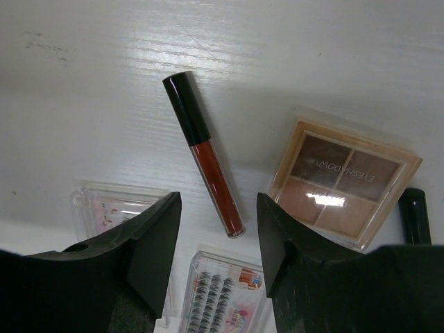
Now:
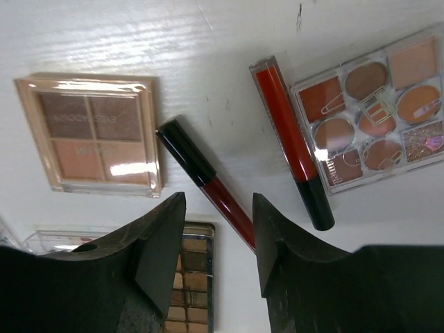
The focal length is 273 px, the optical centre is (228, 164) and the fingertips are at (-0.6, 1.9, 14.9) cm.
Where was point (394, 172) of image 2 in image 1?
out of view
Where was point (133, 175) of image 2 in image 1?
[346, 227]
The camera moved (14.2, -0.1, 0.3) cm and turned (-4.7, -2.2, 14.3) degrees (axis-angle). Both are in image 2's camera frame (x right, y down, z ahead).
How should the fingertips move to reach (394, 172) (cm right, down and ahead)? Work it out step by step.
Match in image 1: out of view, so can't triangulate
Estimated depth ≈ 14.8 cm
Right of the camera = (x - centre x) · depth / focal length = (394 - 228) · 14.8 / 273 = 9.0 cm
Down from the camera = (y - centre y) · depth / focal length = (172 - 164) · 14.8 / 273 = 0.4 cm
From the fingertips = (right, down, depth) - fingertips = (9.0, 0.4, 14.8) - (-0.6, 1.9, 14.9) = (9.6, -1.5, -0.1) cm
Would closing now pinch that exact spot? no
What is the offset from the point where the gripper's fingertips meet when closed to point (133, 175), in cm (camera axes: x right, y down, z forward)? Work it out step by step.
Match in image 1: (346, 227)
Lens distortion: small
Corrected for the turn = (346, 227) rotated by (4.7, 2.2, -14.3) degrees = (366, 173)
Disparity in x = 366 - 133 = 233 px
Pixels from centre = 366 - 228 = 138 px
Depth = (focal length · move right - pixels from centre · move ahead) / disparity = (273 · 14.2 - 138 · 0.3) / 233 = (3876.6 - 41.4) / 233 = 3835.2 / 233 = 16.5 cm
Right of the camera = (x - centre x) · depth / focal length = (133 - 228) · 16.5 / 273 = -5.7 cm
Down from the camera = (y - centre y) · depth / focal length = (175 - 164) · 16.5 / 273 = 0.7 cm
From the fingertips = (right, down, depth) - fingertips = (-5.7, 0.7, 16.5) - (-0.6, 1.9, 14.9) = (-5.1, -1.2, 1.6) cm
Would closing now pinch that exact spot? no
